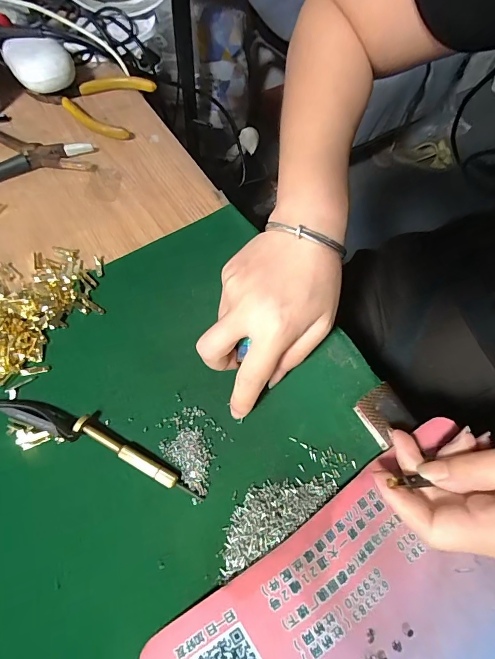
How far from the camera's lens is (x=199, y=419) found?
0.26 metres

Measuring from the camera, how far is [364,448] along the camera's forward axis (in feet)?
0.85

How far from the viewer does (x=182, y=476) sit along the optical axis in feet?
0.80

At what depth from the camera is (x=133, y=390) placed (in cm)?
26.7

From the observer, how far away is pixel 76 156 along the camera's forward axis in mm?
347

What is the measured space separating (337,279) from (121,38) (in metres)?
0.40

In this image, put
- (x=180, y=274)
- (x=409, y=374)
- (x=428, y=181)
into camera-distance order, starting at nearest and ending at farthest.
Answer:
(x=180, y=274) < (x=409, y=374) < (x=428, y=181)

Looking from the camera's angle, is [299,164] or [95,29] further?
[95,29]

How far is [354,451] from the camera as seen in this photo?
0.26 meters

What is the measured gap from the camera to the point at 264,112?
5.002 feet

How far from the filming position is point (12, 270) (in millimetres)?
301

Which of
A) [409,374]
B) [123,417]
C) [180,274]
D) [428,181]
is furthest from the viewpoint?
[428,181]

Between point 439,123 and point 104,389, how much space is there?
1724 millimetres

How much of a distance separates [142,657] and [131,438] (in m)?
0.12

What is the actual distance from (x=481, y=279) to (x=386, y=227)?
1.06 metres

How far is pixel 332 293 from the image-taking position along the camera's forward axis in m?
0.24

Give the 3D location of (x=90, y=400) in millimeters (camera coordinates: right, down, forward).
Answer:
(-111, 50, 262)

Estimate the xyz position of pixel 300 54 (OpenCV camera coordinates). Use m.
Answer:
(0.040, -0.209, 0.283)

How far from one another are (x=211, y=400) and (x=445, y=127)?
1703 millimetres

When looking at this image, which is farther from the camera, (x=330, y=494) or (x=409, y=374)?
(x=409, y=374)

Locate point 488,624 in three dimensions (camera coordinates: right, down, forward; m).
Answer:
(0.140, 0.172, 0.220)

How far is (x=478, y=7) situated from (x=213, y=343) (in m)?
0.25
